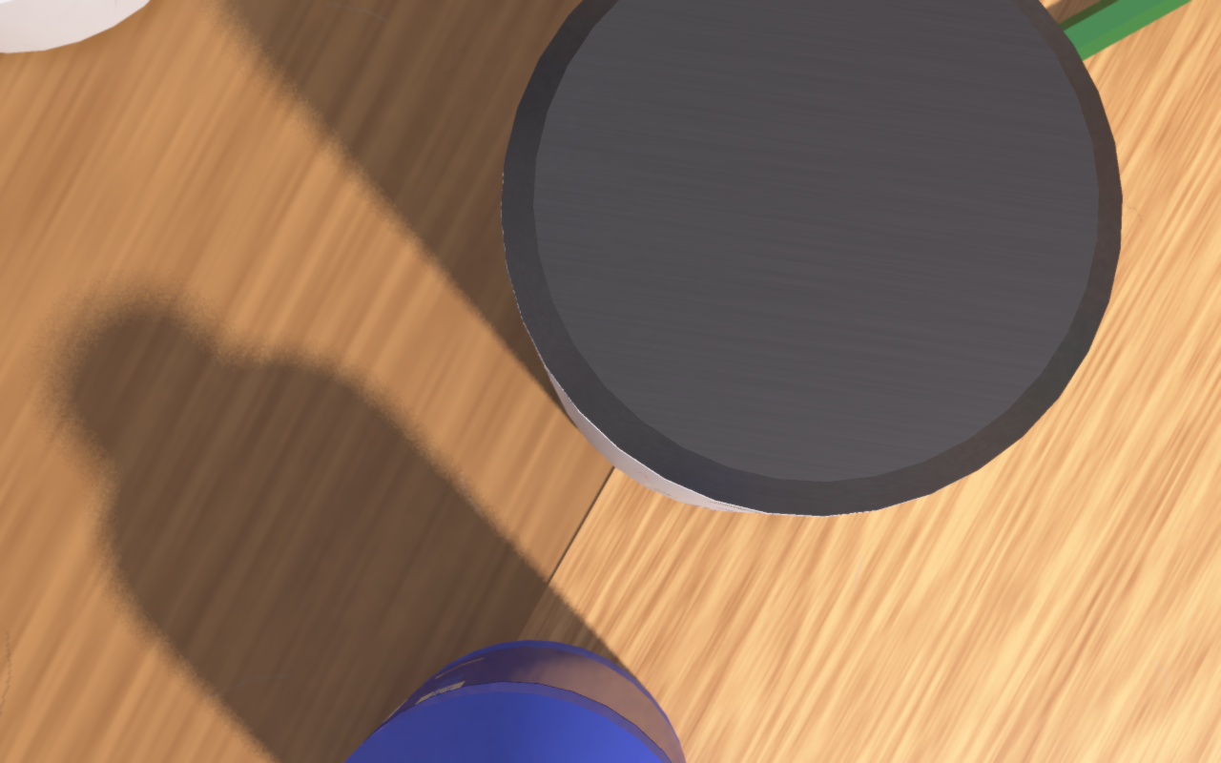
Find the real distance, not the image one, between the can at pixel column 810, row 239 and point column 432, row 708. I need it in millimeters. Number only.
78

please estimate depth for the can at pixel column 810, row 239
I need it in millimeters. Number only.
194

Say the depth of point column 175, row 127. I need it in millimeters. Number only.
307

Say which is more distant from the camera: point column 1031, row 144 or point column 249, row 239.
point column 249, row 239

How far back from the lens is point column 1196, row 30 in millimeters? Number only.
308

distance from point column 249, row 239 to point column 601, row 466 in millimeters? Number only.
77

